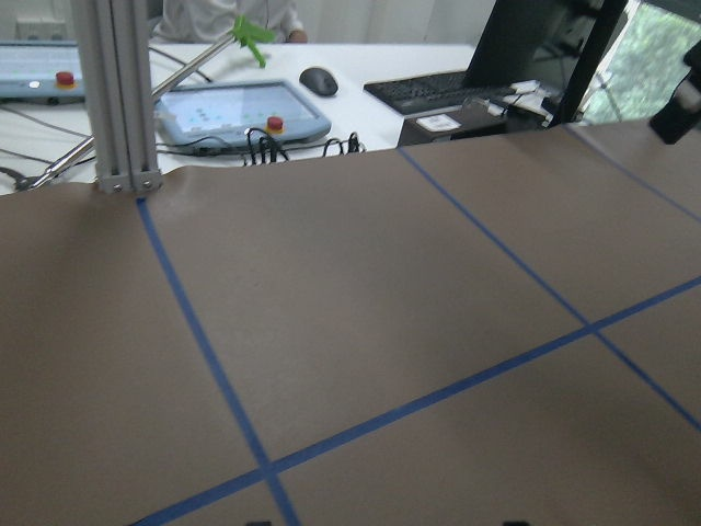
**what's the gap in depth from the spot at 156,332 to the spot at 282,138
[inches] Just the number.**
17.7

